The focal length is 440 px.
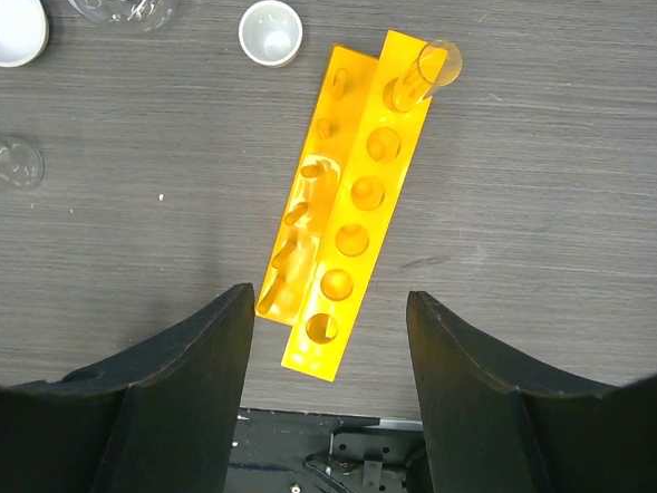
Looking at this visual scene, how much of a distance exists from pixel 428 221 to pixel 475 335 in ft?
0.918

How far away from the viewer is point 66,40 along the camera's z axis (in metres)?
0.355

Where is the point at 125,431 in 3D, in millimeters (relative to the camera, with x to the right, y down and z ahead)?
(-28, 26, 61)

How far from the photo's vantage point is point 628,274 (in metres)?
0.372

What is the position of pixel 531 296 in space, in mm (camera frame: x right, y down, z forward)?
(178, 44, 378)

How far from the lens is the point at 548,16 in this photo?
0.340 meters

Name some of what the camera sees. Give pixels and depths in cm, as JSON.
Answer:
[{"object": "rack", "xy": [357, 191], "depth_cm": 27.6}]

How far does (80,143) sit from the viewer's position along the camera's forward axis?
0.369 meters

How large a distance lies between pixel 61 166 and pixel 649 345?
1.767 feet

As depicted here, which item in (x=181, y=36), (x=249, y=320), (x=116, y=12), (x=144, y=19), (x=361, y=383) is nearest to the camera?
(x=249, y=320)

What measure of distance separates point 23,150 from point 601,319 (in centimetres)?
51.0

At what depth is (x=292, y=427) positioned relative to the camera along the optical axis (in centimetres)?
40.8

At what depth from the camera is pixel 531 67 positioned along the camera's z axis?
0.346 metres

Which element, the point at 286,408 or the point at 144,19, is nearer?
the point at 144,19

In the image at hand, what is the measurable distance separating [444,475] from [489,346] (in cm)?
3.1

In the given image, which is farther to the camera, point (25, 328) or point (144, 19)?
point (25, 328)

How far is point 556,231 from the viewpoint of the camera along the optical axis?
0.368 m

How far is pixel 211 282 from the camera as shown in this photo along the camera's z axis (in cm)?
38.6
